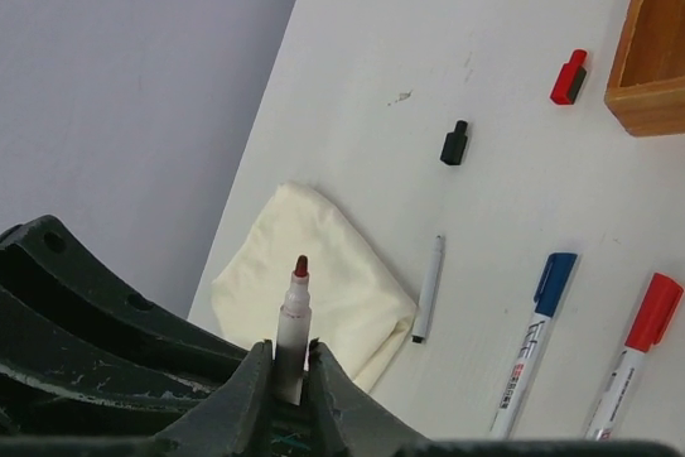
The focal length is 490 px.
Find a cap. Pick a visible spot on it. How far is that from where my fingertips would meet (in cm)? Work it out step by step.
Where the fingertips would meet: pixel (290, 347), depth: about 14.9 cm
Cap: pixel (665, 293), depth: about 25.2 cm
Forward = object depth - fingertip depth = 25.2 - 14.9 = 10.3 cm
Right of the fingertips: about 19.3 cm
Down from the fingertips: about -1.6 cm
Total distance = sqrt(forward^2 + right^2 + down^2) = sqrt(10.3^2 + 19.3^2 + (-1.6)^2) = 21.9 cm
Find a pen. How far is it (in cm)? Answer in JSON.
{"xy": [558, 268], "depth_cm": 29.7}
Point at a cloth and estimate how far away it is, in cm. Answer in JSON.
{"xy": [362, 308], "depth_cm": 40.5}
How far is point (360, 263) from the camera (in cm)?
42.4
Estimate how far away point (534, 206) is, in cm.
32.9
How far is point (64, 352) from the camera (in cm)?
13.2
